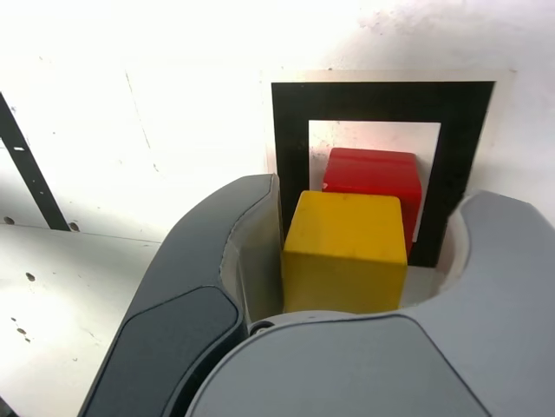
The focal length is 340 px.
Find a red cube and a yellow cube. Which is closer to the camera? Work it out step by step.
Red cube: at (357, 171), depth: about 15.0 cm
Yellow cube: at (343, 251), depth: about 11.1 cm
Comparison: 11.1 < 15.0
Closer: yellow cube
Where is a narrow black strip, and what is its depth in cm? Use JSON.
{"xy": [55, 221], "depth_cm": 26.0}
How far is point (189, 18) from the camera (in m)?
0.156
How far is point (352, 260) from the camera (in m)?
0.109
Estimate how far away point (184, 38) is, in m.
0.161
